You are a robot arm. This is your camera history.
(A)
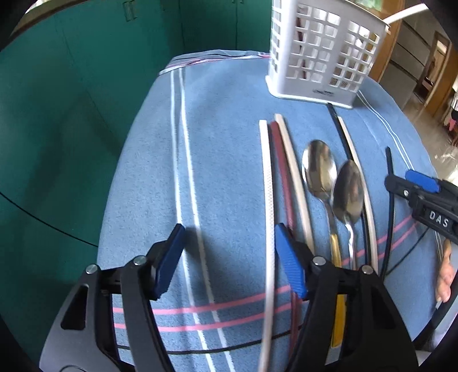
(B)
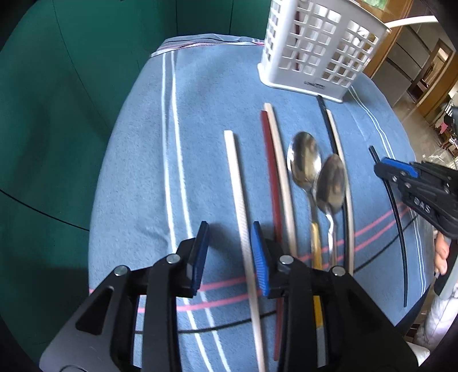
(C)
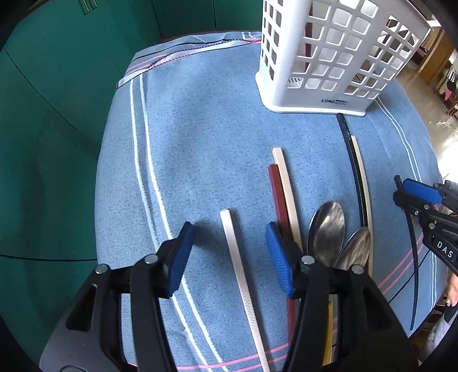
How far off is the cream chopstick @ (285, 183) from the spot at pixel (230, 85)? Around 11.7 cm.
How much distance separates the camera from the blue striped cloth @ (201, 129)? Around 15.2 cm.
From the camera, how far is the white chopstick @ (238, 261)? Around 11.9 cm.
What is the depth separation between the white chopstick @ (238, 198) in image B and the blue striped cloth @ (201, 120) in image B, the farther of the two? Around 3.0 cm.
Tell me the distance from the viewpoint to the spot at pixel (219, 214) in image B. Around 13.6 cm.
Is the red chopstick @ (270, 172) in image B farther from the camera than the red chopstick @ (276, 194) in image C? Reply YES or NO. YES.
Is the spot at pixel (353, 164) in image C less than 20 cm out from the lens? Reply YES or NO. YES.
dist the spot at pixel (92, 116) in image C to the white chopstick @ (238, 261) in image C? Around 62.4 cm.
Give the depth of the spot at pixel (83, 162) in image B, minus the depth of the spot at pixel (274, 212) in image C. 27.8 cm.
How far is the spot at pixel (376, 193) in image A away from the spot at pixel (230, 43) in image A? Around 148.3 cm.
